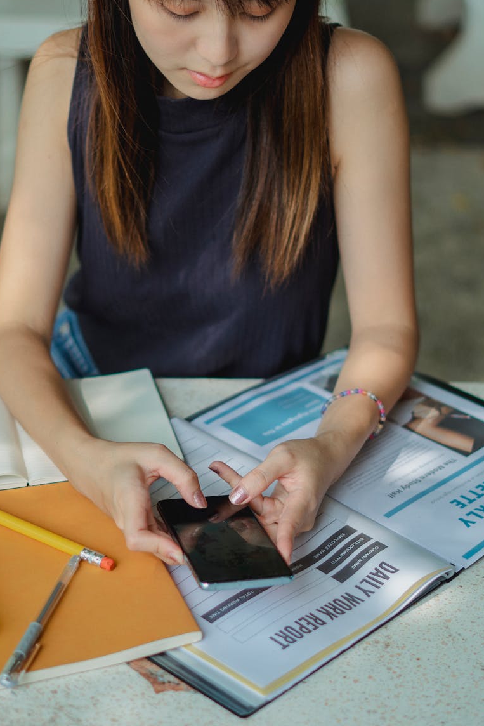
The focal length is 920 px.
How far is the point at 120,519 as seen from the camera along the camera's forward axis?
2.84 feet

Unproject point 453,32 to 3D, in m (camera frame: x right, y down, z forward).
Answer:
(1.22, -1.89, 5.29)

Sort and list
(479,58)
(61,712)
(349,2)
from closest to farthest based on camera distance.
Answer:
1. (61,712)
2. (479,58)
3. (349,2)

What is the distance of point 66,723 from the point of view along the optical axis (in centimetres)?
71

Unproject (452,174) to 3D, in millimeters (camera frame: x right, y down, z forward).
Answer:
(874, -781, 3818)

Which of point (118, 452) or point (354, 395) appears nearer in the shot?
point (118, 452)

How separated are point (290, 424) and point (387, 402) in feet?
0.40

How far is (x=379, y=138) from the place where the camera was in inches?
49.9

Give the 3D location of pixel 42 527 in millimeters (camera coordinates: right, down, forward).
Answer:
(-193, 160, 889)

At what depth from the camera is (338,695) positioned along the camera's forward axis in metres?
0.74

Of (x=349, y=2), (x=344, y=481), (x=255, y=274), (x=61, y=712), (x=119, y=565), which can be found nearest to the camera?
(x=61, y=712)

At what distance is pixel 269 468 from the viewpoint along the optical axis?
90cm

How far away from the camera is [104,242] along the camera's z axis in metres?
1.36

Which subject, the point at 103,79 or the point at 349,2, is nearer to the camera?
the point at 103,79

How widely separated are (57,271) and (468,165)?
9.78 ft

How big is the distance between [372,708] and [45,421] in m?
0.49

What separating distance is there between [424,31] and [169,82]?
440cm

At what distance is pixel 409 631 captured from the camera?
2.66ft

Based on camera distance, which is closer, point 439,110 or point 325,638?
point 325,638

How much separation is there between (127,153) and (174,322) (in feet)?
0.95

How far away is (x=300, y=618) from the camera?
0.80 metres

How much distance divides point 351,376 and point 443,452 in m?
0.17

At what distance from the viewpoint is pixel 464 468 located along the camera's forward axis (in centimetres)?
103
